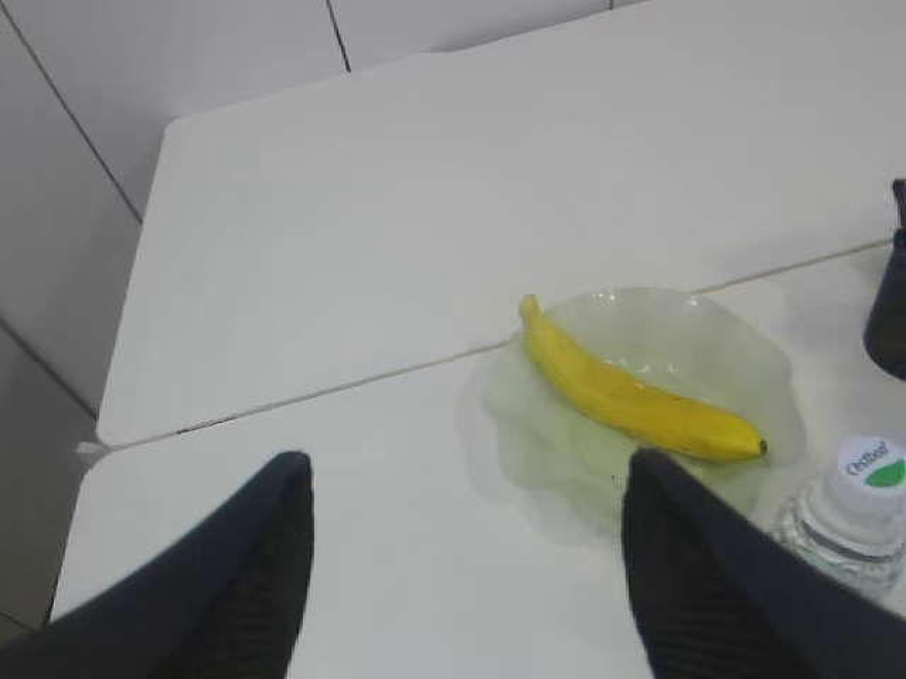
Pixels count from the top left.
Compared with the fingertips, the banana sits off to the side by 14.6 cm right.
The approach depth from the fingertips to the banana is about 34.5 cm.
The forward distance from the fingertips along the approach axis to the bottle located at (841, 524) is 16.5 cm.
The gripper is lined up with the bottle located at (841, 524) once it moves 17.3 cm right and 13.0 cm down.
